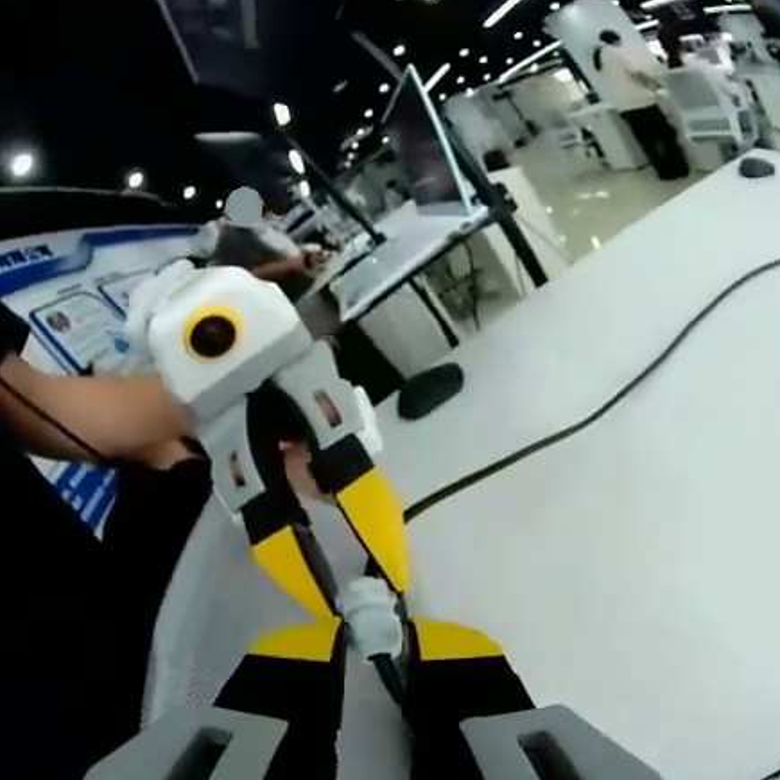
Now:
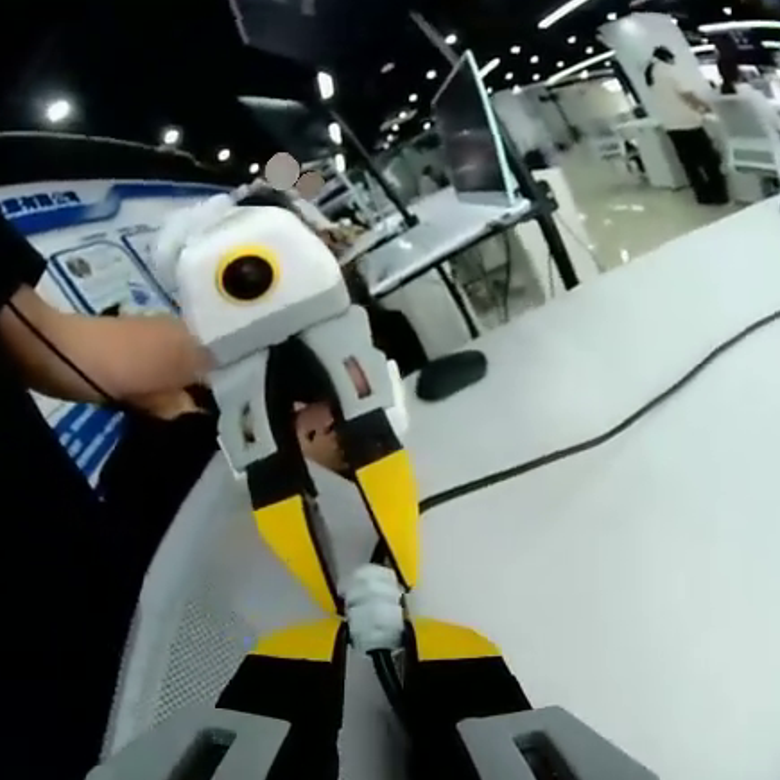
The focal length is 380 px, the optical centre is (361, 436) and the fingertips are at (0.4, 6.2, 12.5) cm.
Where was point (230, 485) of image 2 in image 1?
[229, 525]
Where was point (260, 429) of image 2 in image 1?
[249, 472]
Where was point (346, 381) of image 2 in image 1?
[318, 413]
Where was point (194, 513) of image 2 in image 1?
[198, 555]
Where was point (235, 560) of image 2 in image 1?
[241, 594]
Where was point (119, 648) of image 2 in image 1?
[139, 693]
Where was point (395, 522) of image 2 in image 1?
[379, 536]
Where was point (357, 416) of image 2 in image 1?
[332, 444]
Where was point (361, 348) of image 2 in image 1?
[328, 381]
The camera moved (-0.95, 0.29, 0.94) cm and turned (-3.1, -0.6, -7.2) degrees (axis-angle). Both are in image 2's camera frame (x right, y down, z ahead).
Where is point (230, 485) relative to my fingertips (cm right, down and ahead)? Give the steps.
Same point in image 1: (229, 525)
Lens distortion: small
Without the rotation = (229, 525) rotated by (3.1, 0.6, 7.2) degrees = (226, 487)
Disparity in x = 226 - 230 = -4 px, too small to triangulate
Depth: about 30.0 cm
Right of the camera: about -10.8 cm
Down from the camera: about 4.0 cm
From the fingertips = (right, down, depth) - fingertips = (-10.8, 4.0, 30.0) - (0.4, 6.2, 12.5) = (-11.2, -2.2, 17.5) cm
Between the fingers? no
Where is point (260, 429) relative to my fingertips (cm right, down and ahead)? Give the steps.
Same point in image 1: (249, 472)
Lens distortion: too large to triangulate
Depth: about 15.7 cm
Right of the camera = (x - centre x) * depth / focal length = (260 - 361) * 15.7 / 380 = -4.2 cm
Down from the camera = (y - centre y) * depth / focal length = (429 - 436) * 15.7 / 380 = -0.3 cm
From the fingertips = (right, down, depth) - fingertips = (-4.2, -0.3, 15.7) - (0.4, 6.2, 12.5) = (-4.6, -6.5, 3.2) cm
Between the fingers? no
